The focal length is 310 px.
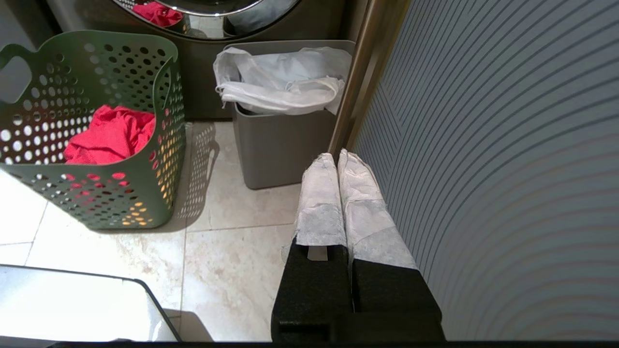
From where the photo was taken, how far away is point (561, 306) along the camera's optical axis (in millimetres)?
234

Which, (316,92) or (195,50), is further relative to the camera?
(195,50)

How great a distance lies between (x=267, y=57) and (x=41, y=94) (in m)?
0.474

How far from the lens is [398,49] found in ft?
1.510

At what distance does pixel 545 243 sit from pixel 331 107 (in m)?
0.439

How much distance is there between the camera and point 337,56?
752mm

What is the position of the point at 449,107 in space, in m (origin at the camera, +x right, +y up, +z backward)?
(0.158, 0.075, -0.353)

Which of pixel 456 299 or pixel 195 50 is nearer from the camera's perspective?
pixel 456 299

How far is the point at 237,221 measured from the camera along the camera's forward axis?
31.85 inches

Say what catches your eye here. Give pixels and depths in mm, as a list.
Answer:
- grey bin (276, 150): 739 mm
- patterned sliding door (483, 169): 305 mm

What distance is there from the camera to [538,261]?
0.250m

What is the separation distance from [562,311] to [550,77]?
17.8 centimetres

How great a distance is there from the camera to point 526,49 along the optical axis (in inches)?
10.02

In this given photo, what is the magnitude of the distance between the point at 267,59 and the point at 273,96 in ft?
0.405

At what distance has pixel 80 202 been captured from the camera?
1.988 ft

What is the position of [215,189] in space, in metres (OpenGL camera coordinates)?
(-0.257, -0.044, -0.855)

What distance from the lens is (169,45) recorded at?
727mm

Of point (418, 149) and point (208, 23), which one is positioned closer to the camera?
point (418, 149)
